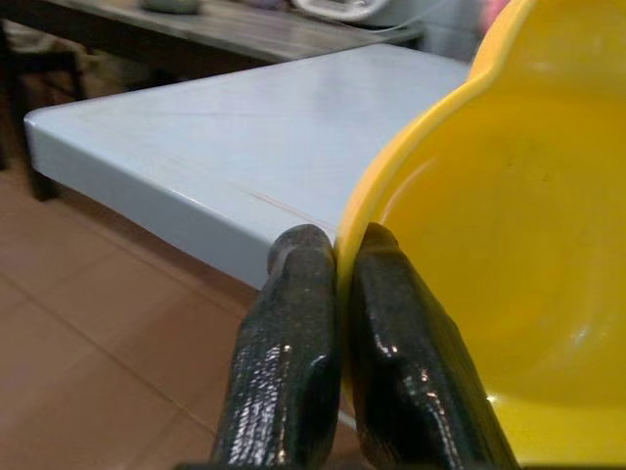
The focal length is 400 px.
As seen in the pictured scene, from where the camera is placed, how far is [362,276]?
0.070 meters

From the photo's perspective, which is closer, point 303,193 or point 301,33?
point 303,193

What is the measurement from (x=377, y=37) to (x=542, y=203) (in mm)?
885

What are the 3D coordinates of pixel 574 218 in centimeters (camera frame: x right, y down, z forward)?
(9.2, -0.3, 13.9)

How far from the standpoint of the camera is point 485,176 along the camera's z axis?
5.02 inches

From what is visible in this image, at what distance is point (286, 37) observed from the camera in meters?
0.770

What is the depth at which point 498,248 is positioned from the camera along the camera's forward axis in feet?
0.444

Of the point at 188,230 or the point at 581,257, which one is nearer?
the point at 581,257

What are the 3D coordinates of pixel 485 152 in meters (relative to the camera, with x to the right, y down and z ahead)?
(0.054, -0.024, 0.125)

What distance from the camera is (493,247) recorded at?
0.135 meters

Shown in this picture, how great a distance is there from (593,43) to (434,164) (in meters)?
0.053

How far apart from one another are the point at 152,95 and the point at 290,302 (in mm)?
372

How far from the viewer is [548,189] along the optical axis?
5.29 inches

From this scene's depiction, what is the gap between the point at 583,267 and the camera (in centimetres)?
14.3

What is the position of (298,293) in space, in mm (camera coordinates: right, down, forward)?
(-2, 11, 65)

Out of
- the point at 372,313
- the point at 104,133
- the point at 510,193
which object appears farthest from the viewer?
the point at 104,133

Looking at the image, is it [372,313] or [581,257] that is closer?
[372,313]

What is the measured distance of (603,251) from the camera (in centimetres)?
14.0

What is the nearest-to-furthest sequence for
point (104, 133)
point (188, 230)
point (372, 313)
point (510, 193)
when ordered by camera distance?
point (372, 313)
point (510, 193)
point (188, 230)
point (104, 133)

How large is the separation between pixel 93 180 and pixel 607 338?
301mm

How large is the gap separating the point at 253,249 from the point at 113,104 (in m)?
0.220

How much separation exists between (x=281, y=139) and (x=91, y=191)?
14.9cm

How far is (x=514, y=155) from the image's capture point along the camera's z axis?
128 mm
